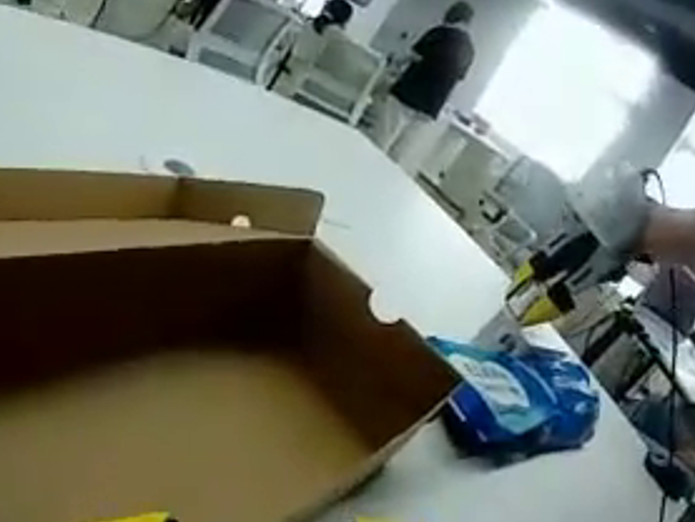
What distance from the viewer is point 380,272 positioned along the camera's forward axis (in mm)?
648

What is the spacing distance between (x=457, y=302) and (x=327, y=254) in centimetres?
38.6

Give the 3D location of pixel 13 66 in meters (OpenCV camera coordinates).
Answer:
(-0.426, -0.263, 0.558)

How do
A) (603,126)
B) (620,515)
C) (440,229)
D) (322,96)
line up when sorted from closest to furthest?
1. (620,515)
2. (440,229)
3. (322,96)
4. (603,126)

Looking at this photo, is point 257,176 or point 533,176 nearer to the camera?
point 257,176

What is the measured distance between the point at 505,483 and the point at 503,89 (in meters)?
4.952

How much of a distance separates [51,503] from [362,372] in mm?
226

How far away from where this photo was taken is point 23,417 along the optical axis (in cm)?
22.5

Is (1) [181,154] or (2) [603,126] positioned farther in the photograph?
(2) [603,126]

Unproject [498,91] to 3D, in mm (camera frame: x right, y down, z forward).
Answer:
(1503, -1629, 4840)

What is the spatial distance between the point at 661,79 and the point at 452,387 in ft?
15.578

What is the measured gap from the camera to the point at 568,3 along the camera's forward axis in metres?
4.361

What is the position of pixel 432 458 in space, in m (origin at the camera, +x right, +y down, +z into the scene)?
(0.073, 0.157, 0.405)

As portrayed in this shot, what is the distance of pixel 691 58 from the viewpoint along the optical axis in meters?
3.539

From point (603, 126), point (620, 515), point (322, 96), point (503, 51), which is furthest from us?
point (503, 51)

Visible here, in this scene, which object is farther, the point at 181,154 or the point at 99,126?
the point at 181,154

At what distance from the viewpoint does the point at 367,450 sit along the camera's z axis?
0.362m

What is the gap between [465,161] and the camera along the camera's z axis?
13.959 ft

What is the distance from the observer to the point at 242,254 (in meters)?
0.333

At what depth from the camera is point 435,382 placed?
34.0 centimetres

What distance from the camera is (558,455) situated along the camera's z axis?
21.01 inches

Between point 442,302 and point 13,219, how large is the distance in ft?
1.718

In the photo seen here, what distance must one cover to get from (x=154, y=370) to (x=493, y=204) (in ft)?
13.121
